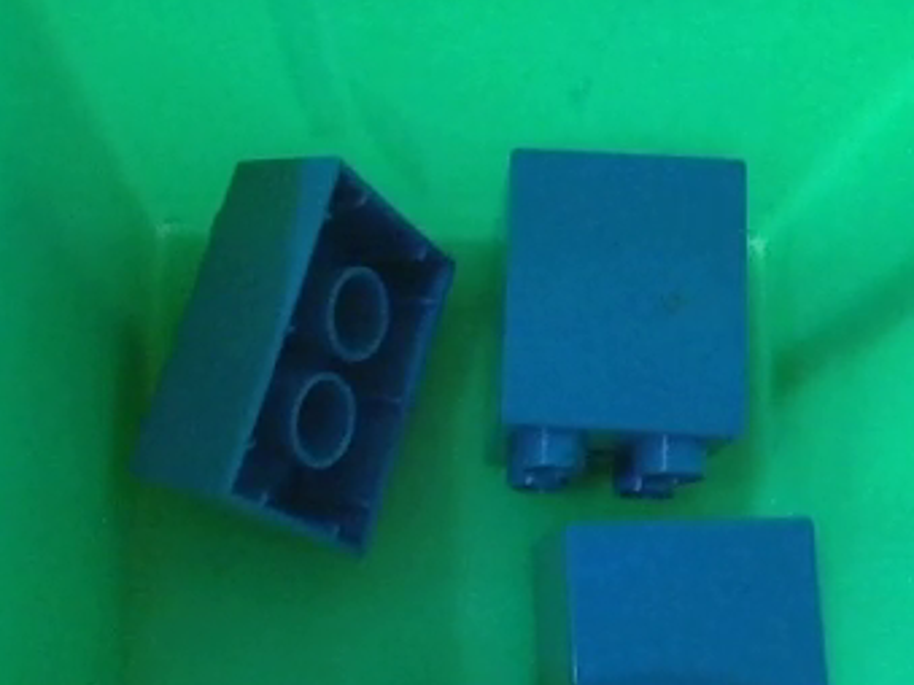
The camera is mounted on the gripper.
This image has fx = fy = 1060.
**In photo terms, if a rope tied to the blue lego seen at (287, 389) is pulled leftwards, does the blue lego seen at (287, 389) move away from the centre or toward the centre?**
away from the centre

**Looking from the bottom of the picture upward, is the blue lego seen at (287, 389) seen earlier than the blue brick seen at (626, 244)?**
yes

